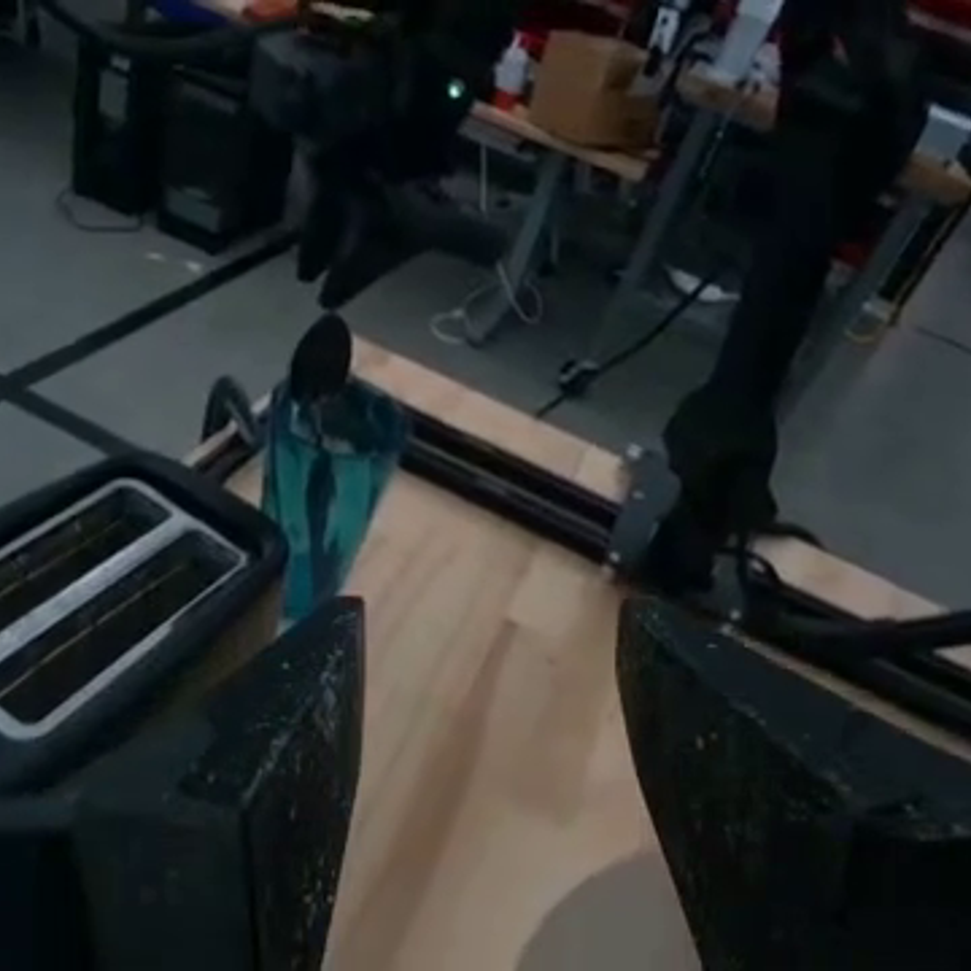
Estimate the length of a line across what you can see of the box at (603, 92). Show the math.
Physical size ≈ 35.4 cm
Edge pixels: (535, 80), (657, 102)
Apparent size = √((657 − 535)² + (102 − 80)²) = 124 px
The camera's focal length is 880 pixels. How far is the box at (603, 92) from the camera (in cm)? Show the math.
Distance from the camera = focal length × physical size / apparent size = 880 × 35.4 / 124 = 251.2 cm
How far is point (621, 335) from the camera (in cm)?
314.6
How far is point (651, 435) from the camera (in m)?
2.78
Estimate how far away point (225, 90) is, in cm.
274.9
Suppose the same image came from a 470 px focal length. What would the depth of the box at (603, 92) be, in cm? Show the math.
Distance from the camera = focal length × physical size / apparent size = 470 × 35.4 / 124 = 134.2 cm
